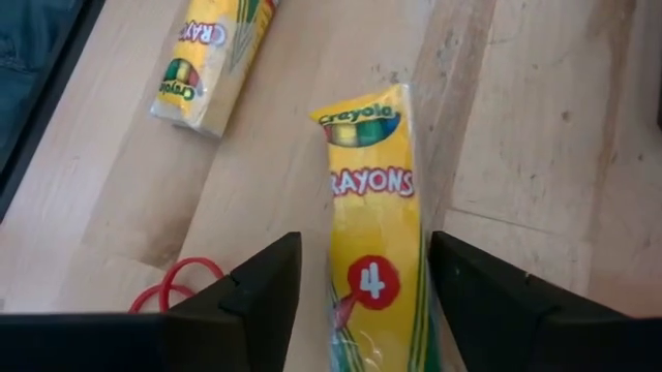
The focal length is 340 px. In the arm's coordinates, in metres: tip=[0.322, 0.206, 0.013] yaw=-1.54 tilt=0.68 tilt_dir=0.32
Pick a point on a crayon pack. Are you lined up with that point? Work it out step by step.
Crayon pack: at (375, 238)
Where the gripper would land if lowered vertically: (365, 244)
Gap right in the image: about 0.005 m
Gap up in the image: about 0.000 m
Image right, in the arm's axes = (cos(yaw), sin(yaw)) = (cos(-1.54), sin(-1.54)) = (0.031, -1.000)
Image up, in the arm's axes = (-sin(yaw), cos(yaw)) = (1.000, 0.031)
Move = gap right * image right + gap up * image up = 0.005 * (0.031, -1.000) + 0.000 * (1.000, 0.031) = (0.000, -0.005) m
New position = tip + move = (0.322, 0.206) + (0.000, -0.005) = (0.322, 0.201) m
Length of the move = sqrt(0.000^2 + (-0.005)^2) = 0.005 m
Lined up (within 0.02 m)? 0.005 < 0.02, so yes
